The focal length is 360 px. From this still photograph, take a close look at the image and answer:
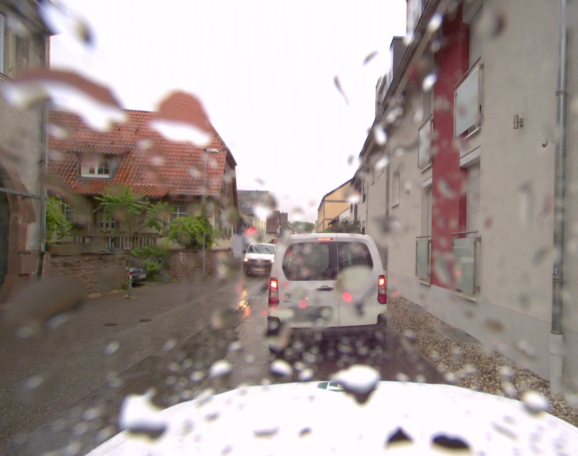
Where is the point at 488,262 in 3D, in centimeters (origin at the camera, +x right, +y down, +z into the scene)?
(317, 53, 523)

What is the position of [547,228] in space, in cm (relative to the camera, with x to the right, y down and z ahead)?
(302, 0, 377)

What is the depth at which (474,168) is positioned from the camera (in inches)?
246

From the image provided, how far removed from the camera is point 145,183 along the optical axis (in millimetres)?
20451

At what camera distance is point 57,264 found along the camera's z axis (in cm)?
1046

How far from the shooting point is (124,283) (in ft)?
42.6

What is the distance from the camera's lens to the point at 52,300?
10.2 m

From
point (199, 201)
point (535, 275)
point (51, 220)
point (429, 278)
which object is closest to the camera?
point (535, 275)

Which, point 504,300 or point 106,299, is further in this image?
point 106,299

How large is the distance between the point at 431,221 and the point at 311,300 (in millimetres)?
4495

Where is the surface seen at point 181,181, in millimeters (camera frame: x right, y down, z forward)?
(-5582, -2430, 20677)

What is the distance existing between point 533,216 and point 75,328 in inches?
304

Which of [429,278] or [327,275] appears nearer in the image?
[327,275]

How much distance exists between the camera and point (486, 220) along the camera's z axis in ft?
17.4

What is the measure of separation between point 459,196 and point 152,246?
1544 centimetres

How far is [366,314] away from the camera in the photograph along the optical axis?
4.93m

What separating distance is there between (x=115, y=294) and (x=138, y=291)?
0.84 meters

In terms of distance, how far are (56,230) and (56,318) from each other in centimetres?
419

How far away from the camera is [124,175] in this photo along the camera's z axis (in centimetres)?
2089

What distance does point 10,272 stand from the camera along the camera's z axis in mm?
9231

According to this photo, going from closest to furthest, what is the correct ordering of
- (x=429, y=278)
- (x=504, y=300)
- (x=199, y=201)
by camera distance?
(x=504, y=300)
(x=429, y=278)
(x=199, y=201)

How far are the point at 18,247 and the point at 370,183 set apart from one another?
14502mm
